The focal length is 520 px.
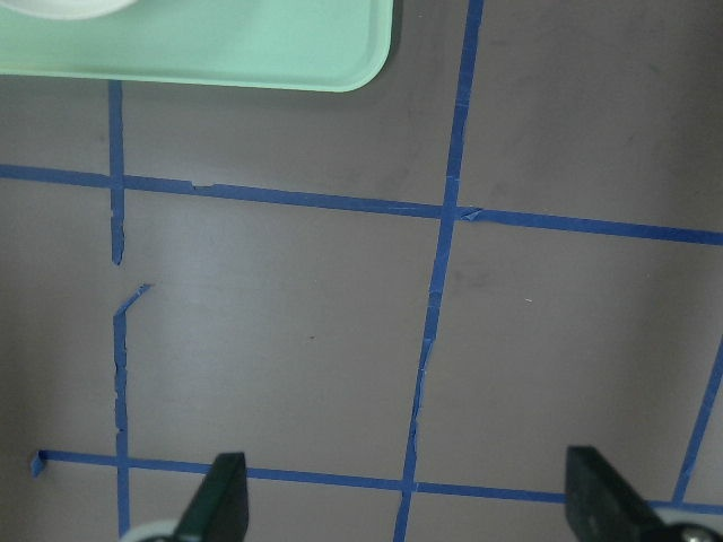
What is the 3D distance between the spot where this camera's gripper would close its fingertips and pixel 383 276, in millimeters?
244

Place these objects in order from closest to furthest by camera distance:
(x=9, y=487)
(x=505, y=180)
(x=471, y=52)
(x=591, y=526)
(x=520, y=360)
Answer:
(x=591, y=526) → (x=471, y=52) → (x=505, y=180) → (x=520, y=360) → (x=9, y=487)

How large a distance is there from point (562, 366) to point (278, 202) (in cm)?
25.6

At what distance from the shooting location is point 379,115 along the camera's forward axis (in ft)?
1.20

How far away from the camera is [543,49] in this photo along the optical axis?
0.35 m

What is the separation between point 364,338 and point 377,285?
0.04 metres

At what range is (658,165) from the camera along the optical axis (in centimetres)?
37.6

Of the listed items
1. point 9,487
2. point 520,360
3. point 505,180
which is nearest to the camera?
point 505,180

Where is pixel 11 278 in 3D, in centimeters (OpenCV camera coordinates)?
(-26.7, 0.4, 39.8)

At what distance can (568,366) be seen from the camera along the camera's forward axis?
418 millimetres

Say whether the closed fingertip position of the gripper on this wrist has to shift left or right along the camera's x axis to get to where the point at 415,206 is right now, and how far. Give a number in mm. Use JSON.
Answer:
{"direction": "right", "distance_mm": 26}

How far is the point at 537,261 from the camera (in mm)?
395

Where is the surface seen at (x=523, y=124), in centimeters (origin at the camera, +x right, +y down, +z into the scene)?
(11.3, -10.4, 36.9)

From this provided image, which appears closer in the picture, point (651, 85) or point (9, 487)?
point (651, 85)

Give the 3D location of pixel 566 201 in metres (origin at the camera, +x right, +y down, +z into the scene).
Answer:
(0.149, -0.052, 0.383)

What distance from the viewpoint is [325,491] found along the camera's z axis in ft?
1.47

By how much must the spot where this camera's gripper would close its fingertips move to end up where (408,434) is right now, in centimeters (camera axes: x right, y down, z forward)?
(2.5, 7.6, 27.4)

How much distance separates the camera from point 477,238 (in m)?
0.39

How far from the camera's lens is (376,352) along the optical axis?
1.361 ft

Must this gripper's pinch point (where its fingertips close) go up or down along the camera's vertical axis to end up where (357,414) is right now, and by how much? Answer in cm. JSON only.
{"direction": "down", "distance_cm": 5.9}

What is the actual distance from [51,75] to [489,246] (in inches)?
12.74

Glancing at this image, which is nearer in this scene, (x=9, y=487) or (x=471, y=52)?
(x=471, y=52)

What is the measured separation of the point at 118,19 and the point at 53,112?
7.9 cm

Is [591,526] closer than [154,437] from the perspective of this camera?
Yes

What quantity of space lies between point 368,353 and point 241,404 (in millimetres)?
113

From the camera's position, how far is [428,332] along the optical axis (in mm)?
410

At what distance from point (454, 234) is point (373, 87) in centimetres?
12.0
